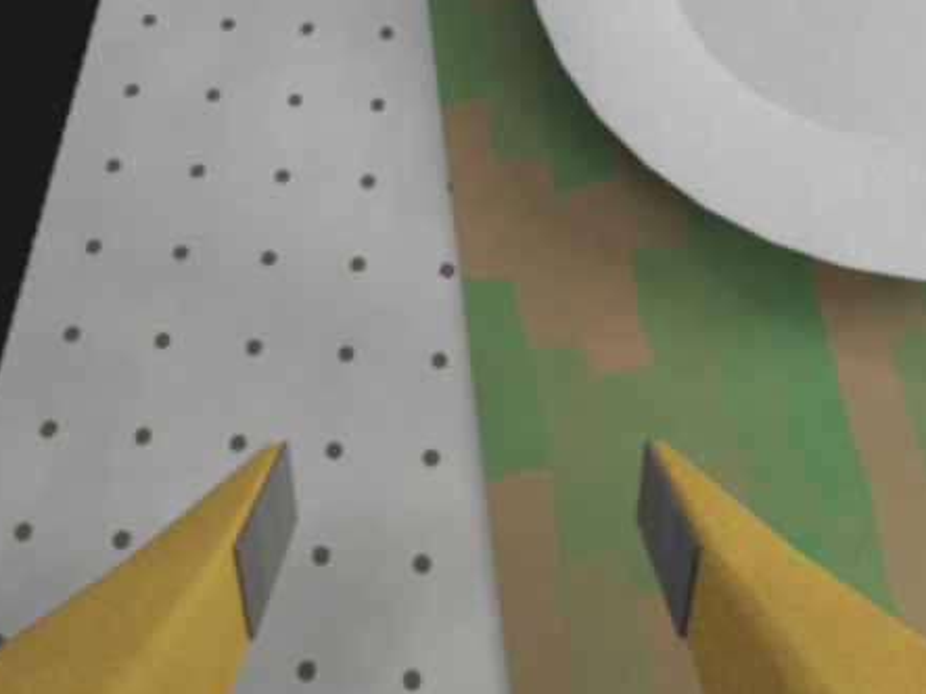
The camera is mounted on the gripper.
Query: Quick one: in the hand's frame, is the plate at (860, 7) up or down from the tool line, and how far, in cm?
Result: Up: 8.4 cm
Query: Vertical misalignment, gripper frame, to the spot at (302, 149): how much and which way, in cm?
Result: Up: 5.0 cm
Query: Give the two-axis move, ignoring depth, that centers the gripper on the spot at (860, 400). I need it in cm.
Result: Right: 8.8 cm; up: 0.0 cm
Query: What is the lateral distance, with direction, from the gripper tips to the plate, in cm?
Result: Right: 10.2 cm
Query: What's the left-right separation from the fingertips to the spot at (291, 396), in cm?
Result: Left: 4.0 cm
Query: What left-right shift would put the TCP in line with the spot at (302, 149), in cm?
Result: Left: 4.2 cm
